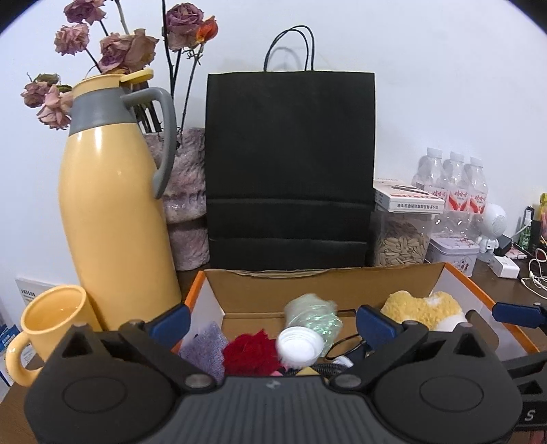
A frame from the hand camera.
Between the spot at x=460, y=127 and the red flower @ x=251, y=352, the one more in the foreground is the red flower @ x=251, y=352.
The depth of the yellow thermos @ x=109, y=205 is two hundred twenty-three millimetres.
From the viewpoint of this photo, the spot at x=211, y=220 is three hundred ninety-one millimetres away.
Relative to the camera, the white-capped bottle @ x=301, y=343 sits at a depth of one hundred ninety-four millimetres.
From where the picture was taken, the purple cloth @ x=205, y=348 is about two hundred nineteen millimetres away.
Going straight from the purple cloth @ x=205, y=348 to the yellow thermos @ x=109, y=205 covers one hundred seventy-five millimetres.
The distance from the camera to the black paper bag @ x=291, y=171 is three hundred sixty-one millimetres.
